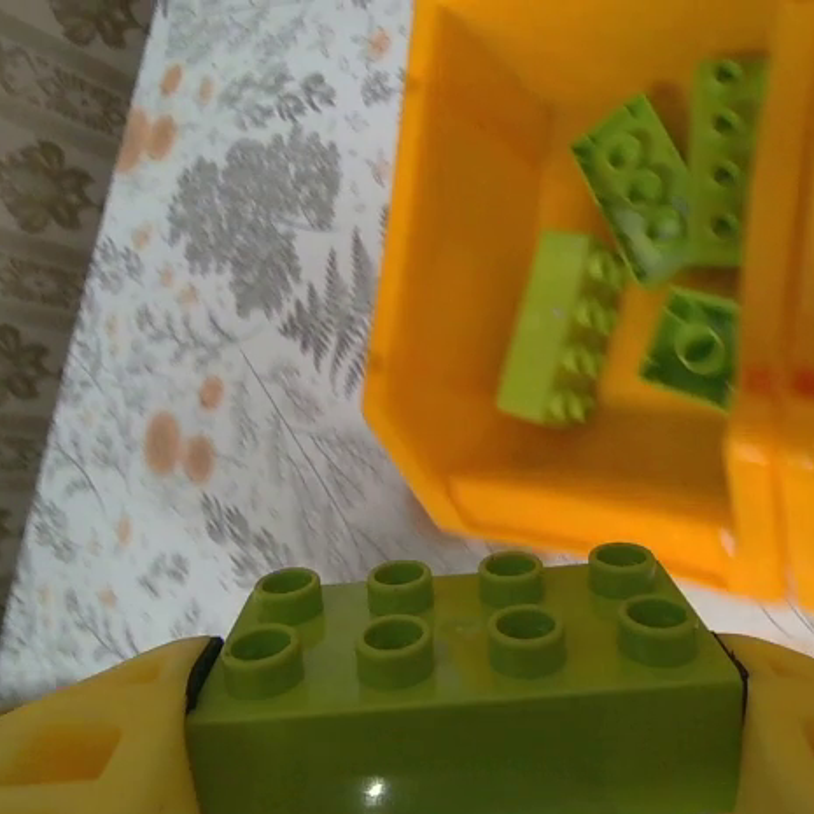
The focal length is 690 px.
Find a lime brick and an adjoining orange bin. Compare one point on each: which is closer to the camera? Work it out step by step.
Lime brick: pixel (562, 695), depth ~ 6.8 cm
Adjoining orange bin: pixel (512, 77), depth ~ 23.9 cm
Compare the depths: 6.8 < 23.9
Answer: lime brick
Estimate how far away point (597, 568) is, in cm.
8.9
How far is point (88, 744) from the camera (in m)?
0.07
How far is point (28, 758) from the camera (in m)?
0.06
